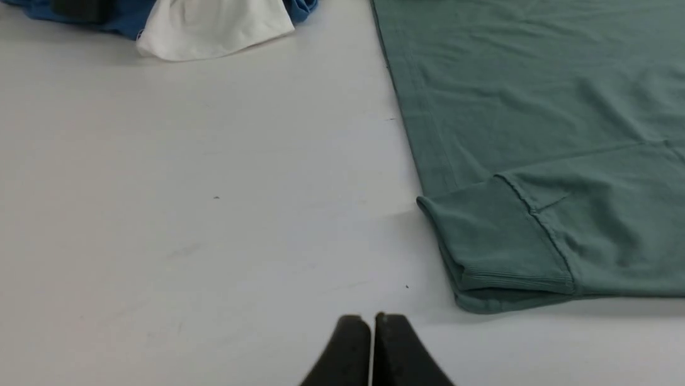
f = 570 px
Estimate how far from the lens the spot at (675, 219) is. Answer in cm. Answer: 31.1
Estimate how far from the lens the spot at (34, 324) is. Answer in cm. Answer: 28.9
Estimate how far from the lens the spot at (45, 78) is. Answer in cm. Answer: 51.5
Estimate how far from the lens the spot at (289, 24) is. Answer in cm. Answer: 54.5
Estimate how far from the lens the spot at (419, 253) is. Answer in cm. Answer: 30.7
Estimate how far from the lens the spot at (228, 109) is. Answer in cm. Answer: 44.8
100 centimetres — is the spot at (305, 5) closer than that to the camera? Answer: Yes.
Find the distance between the spot at (45, 78) and the spot at (305, 5). Answer in cm. Answer: 24.4
